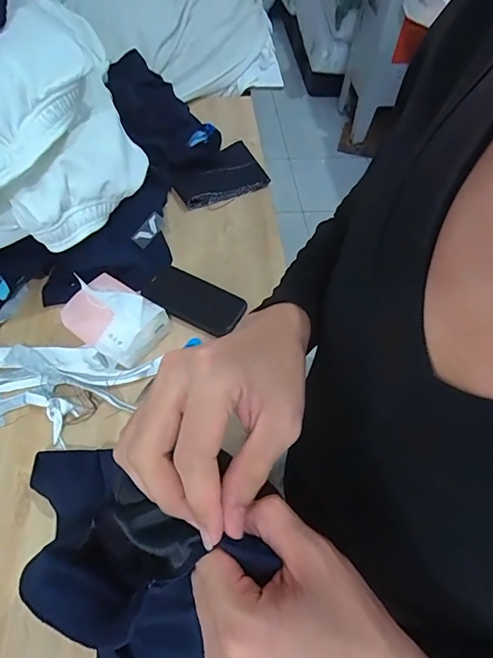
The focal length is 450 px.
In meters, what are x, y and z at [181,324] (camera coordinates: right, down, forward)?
(-0.096, -0.007, 0.652)

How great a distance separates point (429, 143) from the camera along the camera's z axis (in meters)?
0.248

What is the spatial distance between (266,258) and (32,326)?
1.233 ft

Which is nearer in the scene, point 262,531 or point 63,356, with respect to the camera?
point 262,531

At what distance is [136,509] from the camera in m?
0.313

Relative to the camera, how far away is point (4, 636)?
0.440m

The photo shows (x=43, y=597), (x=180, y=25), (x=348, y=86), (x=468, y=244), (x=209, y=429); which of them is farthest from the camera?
(x=348, y=86)

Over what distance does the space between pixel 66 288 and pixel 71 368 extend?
14.5cm

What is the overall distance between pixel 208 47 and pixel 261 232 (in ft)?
1.717

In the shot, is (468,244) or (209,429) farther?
(209,429)

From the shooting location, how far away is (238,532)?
246mm

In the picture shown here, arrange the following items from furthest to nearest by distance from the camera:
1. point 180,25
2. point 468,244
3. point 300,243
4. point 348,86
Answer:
point 348,86
point 300,243
point 180,25
point 468,244

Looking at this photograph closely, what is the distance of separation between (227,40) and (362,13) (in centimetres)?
147.8

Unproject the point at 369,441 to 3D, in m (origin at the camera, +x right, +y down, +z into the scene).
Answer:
(0.092, 0.085, 0.336)

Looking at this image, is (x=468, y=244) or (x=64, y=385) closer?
(x=468, y=244)

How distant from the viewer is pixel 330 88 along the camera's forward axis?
2.490 meters

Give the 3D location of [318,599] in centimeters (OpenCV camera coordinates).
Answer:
(3.6, 13.6, 22.4)

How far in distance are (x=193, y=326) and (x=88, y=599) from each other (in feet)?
1.205

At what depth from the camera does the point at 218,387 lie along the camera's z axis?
236 mm

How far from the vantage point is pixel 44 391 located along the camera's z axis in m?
0.586

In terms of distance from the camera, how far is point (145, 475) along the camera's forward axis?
239 mm

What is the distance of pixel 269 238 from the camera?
0.770m

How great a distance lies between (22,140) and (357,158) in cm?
210.7
